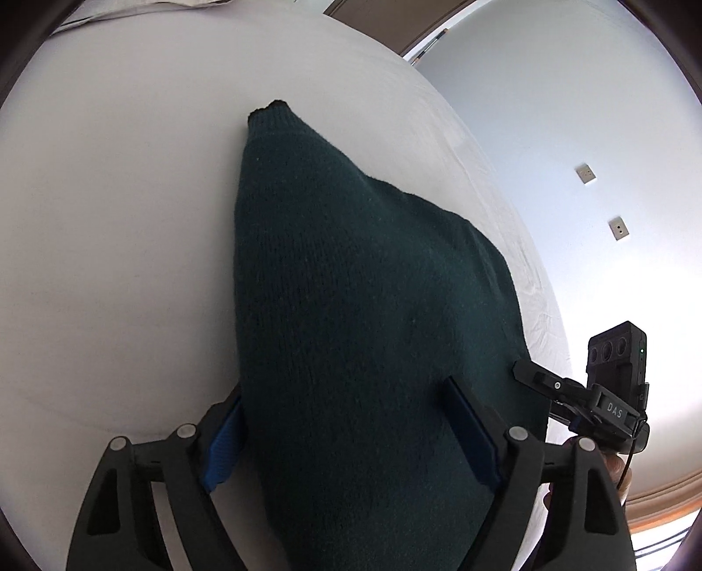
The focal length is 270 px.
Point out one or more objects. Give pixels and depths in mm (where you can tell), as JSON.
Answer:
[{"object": "dark green knitted sweater", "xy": [351, 307], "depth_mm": 100}, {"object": "white bed sheet", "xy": [109, 219]}]

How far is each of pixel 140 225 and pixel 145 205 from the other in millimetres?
11

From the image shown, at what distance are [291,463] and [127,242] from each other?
0.362 feet

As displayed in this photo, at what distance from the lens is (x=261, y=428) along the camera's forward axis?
8.2cm

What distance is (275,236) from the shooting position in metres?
0.104

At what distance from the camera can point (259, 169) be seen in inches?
4.80

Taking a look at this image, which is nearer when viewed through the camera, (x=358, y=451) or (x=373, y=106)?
(x=358, y=451)

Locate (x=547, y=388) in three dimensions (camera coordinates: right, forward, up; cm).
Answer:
(15.4, 16.2, -6.6)

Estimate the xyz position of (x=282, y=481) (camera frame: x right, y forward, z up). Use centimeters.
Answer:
(-2.4, 7.8, -6.2)

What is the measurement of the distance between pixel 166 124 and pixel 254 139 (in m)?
0.062

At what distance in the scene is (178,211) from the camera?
4.06 inches

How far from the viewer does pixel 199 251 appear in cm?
10.5

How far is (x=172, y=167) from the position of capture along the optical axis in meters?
0.106

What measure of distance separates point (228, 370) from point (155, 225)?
7.3cm

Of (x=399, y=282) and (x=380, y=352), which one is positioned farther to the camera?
(x=399, y=282)

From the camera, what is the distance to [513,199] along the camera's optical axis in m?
0.662

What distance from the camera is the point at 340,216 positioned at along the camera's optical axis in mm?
119

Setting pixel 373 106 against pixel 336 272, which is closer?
pixel 336 272
